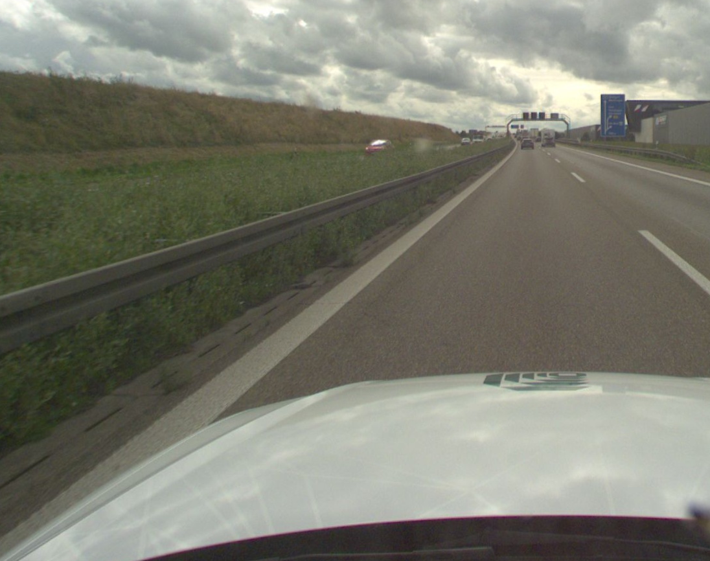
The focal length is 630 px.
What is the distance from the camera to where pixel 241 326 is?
6.13 meters

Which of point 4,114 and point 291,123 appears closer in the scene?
point 4,114

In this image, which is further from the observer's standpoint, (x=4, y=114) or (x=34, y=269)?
(x=4, y=114)

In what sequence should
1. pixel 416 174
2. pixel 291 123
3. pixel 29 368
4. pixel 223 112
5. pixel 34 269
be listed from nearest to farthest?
pixel 29 368
pixel 34 269
pixel 416 174
pixel 223 112
pixel 291 123

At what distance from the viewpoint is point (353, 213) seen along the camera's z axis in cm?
985

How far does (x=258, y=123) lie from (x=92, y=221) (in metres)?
56.2

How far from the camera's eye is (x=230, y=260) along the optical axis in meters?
6.33

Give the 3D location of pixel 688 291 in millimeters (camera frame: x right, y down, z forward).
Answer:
(3235, 195, 5736)

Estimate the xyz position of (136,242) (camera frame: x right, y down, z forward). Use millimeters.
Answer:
(-1484, -312, 5154)

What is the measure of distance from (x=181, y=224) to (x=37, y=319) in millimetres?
1705

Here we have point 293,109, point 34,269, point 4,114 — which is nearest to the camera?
point 34,269

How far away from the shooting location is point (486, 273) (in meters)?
7.18

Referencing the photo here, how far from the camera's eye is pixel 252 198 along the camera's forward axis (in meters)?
7.68

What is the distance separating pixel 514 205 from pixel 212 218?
29.5 feet

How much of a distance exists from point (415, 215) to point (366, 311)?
640 centimetres

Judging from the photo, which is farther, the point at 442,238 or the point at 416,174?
the point at 416,174

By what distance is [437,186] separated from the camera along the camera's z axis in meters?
18.0

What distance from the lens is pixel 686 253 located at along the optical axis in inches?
293

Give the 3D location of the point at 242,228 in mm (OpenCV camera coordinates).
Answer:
(-969, -497, 6362)

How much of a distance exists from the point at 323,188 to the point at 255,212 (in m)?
1.83

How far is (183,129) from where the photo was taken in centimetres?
4714

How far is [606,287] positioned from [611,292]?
188 millimetres

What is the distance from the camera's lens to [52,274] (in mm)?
4488
